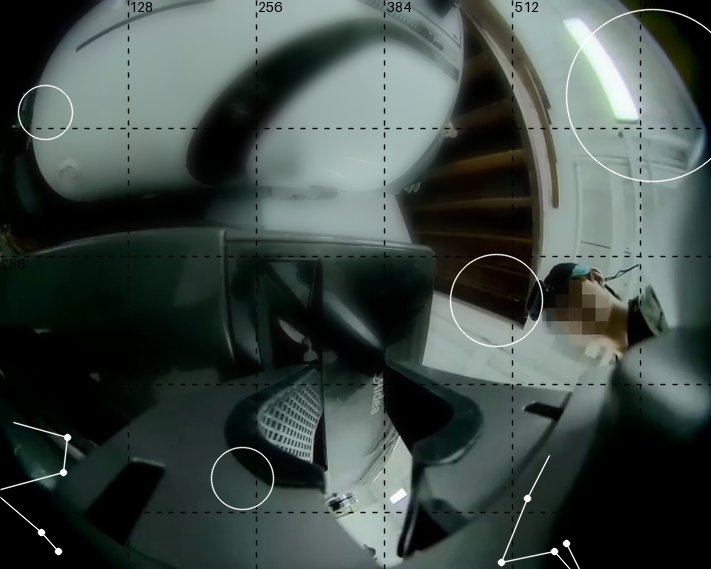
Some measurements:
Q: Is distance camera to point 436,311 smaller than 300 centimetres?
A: Yes
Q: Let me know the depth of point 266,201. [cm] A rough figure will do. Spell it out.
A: One hundred nineteen centimetres
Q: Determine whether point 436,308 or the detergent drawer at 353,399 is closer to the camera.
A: The detergent drawer at 353,399
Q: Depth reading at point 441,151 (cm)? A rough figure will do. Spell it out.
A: One hundred one centimetres
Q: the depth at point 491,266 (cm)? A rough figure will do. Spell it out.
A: One hundred seventeen centimetres
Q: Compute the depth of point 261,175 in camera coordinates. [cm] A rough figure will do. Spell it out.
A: Twenty-six centimetres
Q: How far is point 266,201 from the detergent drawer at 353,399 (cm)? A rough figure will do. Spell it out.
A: One hundred forty-nine centimetres
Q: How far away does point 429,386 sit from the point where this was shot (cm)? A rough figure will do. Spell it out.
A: Six centimetres
